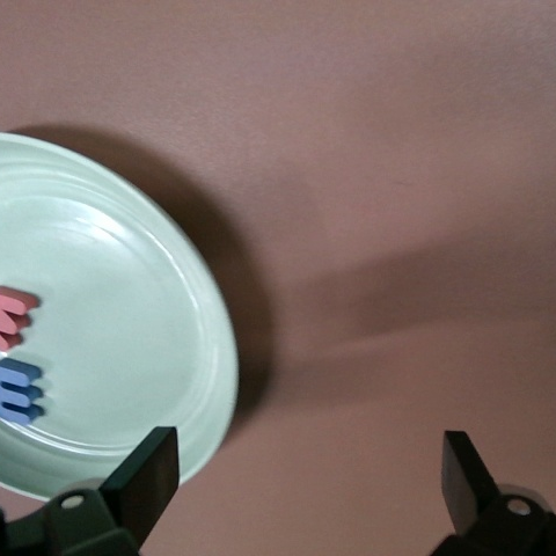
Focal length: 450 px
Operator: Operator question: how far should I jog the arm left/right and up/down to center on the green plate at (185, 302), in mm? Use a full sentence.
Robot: The gripper is lined up with the green plate at (185, 302) once it moves 66 millimeters to the left and 47 millimeters up.
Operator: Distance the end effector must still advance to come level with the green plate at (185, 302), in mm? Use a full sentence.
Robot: Projected onto the approach axis, the distance from the fingertips to the green plate at (185, 302) comes to 62 millimeters.
